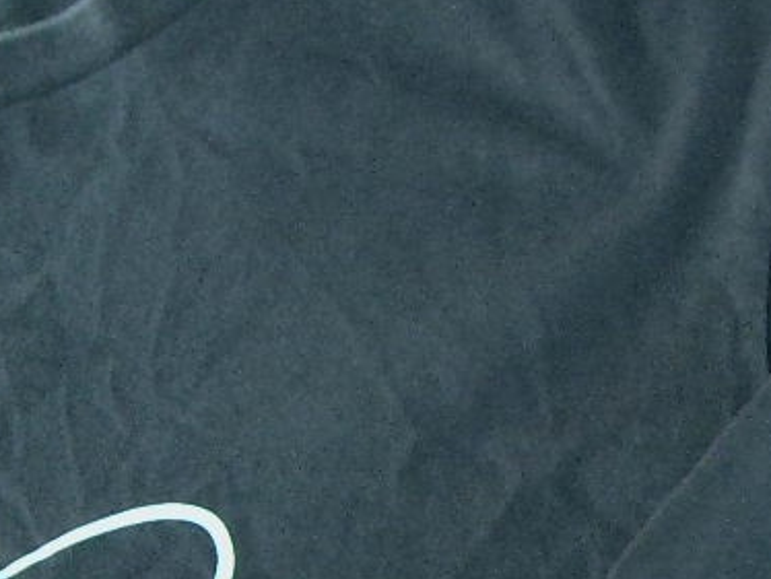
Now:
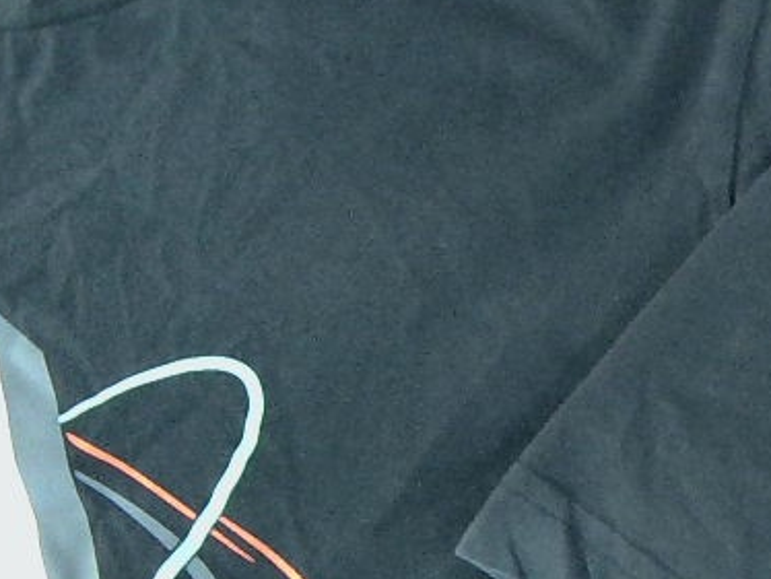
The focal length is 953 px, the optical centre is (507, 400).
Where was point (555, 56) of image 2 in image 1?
[563, 154]
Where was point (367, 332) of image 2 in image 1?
[353, 476]
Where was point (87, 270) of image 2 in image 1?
[24, 402]
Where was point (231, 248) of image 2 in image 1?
[193, 376]
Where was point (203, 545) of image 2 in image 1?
out of view
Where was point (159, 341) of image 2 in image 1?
[111, 484]
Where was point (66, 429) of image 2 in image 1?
out of view
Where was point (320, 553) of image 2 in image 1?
out of view
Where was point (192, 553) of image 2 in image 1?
out of view
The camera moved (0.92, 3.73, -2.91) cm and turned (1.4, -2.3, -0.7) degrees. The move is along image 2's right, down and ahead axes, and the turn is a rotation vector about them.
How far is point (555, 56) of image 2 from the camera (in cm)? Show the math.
Match in image 1: (563, 154)
Lens distortion: small
With the camera's turn undone = (563, 154) rotated by (-1.4, 2.3, 0.7) degrees = (604, 179)
Disparity in y = 179 - 56 = 123 px
Pixels from centre = 179 - 400 = -221 px
Depth = (focal length * move down - pixels from centre * move ahead) / disparity = (953 * 3.73 - (-221) * (-2.91)) / 123 = (3554.69 - 643.11) / 123 = 2911.58 / 123 = 23.7 cm
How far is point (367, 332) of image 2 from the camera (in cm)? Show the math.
Match in image 1: (353, 476)
Lens distortion: small
With the camera's turn undone = (353, 476) rotated by (-1.4, 2.3, 0.7) degrees = (391, 497)
Disparity in y = 497 - 332 = 165 px
Pixels from centre = 497 - 400 = 97 px
Depth = (focal length * move down - pixels from centre * move ahead) / disparity = (953 * 3.73 - 97 * (-2.91)) / 165 = (3554.69 - (-282.27)) / 165 = 3836.96 / 165 = 23.3 cm
